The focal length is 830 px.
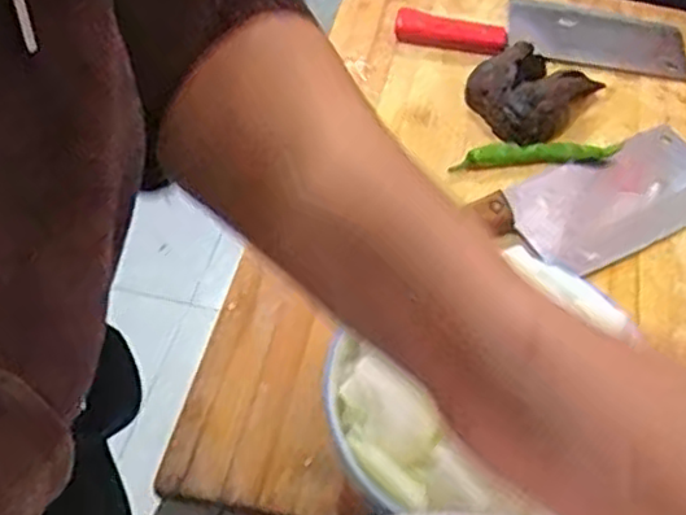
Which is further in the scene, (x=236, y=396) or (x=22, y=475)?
(x=236, y=396)

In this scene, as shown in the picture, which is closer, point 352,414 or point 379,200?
point 379,200

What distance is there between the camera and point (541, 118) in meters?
0.654

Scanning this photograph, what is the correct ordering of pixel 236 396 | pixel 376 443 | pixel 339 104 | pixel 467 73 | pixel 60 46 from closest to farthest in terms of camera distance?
pixel 60 46, pixel 339 104, pixel 376 443, pixel 236 396, pixel 467 73

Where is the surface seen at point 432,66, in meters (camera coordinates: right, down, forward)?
(0.079, -0.167, 0.722)

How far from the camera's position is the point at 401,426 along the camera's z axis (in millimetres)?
420

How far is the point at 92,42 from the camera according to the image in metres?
0.213

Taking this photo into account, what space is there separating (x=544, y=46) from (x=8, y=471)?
58.7 cm

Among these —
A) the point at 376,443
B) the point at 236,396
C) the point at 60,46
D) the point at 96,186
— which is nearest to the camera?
the point at 60,46

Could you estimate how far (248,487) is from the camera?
48.0cm

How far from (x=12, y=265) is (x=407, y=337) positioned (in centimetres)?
10.4

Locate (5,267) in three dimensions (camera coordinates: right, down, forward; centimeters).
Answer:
(-8.4, 0.3, 21.6)

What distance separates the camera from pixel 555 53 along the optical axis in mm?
705

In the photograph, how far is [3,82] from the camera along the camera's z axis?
210mm

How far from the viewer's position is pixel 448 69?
0.713 meters

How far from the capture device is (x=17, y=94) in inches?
8.32

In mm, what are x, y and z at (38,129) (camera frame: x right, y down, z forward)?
(-77, -33, 217)

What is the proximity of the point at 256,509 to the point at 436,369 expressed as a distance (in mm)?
284

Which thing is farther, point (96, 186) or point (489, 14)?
point (489, 14)

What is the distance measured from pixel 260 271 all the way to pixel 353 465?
0.173 m

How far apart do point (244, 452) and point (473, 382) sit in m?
0.305

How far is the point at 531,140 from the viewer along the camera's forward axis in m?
0.650

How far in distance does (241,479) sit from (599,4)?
54.1 cm
